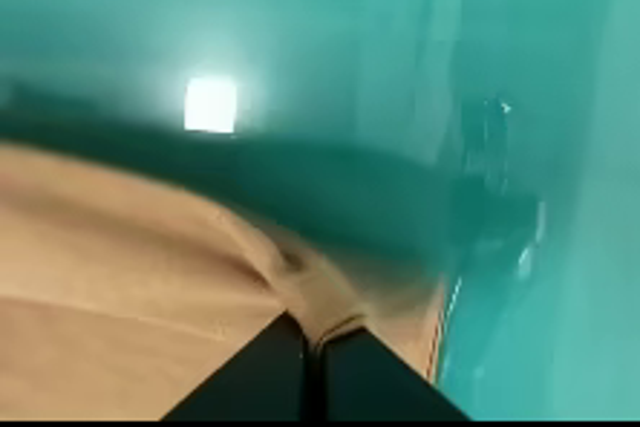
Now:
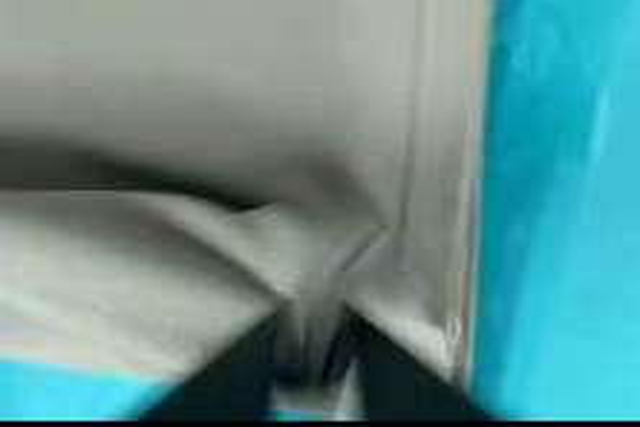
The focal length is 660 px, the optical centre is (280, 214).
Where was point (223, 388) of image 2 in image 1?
on the gripper
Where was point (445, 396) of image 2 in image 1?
on the gripper
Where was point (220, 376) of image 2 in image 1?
on the gripper
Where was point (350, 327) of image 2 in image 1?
on the gripper
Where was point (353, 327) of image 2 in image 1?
on the gripper
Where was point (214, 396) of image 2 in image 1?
on the gripper
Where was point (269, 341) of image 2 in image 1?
on the gripper
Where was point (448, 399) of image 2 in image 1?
on the gripper
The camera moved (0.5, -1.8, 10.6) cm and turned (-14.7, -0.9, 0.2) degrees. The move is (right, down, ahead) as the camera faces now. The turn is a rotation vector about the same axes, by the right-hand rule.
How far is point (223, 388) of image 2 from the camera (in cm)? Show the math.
Match in image 1: it moves with the camera, so can't triangulate
Depth by eye ≈ 11.6 cm
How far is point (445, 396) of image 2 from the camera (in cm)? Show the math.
Match in image 1: it moves with the camera, so can't triangulate
Depth by eye ≈ 11.1 cm
